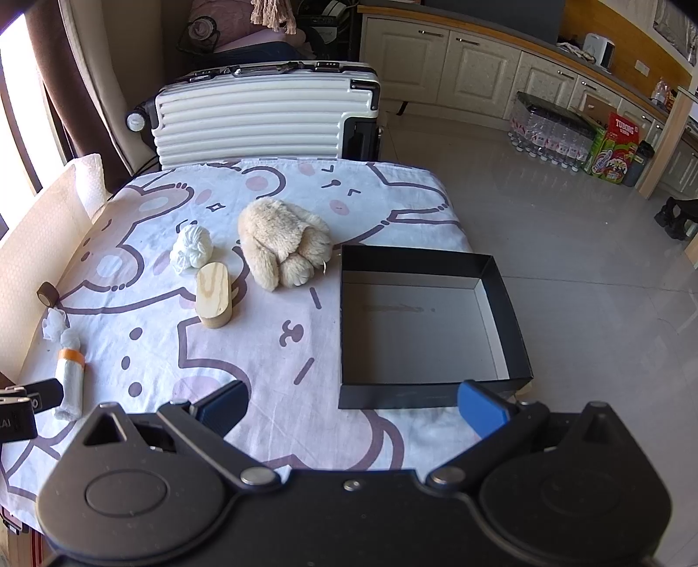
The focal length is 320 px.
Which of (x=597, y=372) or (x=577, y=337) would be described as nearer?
(x=597, y=372)

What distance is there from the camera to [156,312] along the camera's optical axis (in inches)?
15.34

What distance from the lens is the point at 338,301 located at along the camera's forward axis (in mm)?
421

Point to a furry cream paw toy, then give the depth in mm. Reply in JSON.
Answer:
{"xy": [286, 241], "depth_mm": 398}

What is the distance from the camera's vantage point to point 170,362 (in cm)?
35.0

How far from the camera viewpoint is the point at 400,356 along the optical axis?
377 millimetres

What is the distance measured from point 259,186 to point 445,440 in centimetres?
52.9

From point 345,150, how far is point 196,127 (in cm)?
32.6

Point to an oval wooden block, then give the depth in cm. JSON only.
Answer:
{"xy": [214, 300], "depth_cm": 38.1}

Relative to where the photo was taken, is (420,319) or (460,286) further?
(460,286)

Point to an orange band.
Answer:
[72,355]

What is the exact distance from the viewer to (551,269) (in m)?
0.765

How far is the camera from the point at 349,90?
20.64 inches

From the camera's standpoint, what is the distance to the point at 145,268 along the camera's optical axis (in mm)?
438

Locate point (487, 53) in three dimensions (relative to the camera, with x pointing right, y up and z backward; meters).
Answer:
(0.585, 1.104, -1.035)

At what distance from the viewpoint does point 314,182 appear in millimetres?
588

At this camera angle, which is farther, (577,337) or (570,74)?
(570,74)

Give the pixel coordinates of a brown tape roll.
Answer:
(47, 292)

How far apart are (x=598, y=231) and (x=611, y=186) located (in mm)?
616

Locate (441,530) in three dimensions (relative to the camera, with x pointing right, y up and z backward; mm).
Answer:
(14, -37, -42)

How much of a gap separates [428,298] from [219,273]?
0.929 ft

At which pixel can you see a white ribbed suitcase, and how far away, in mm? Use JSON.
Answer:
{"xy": [266, 117], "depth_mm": 556}

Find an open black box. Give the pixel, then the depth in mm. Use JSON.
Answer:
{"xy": [428, 330], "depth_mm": 402}
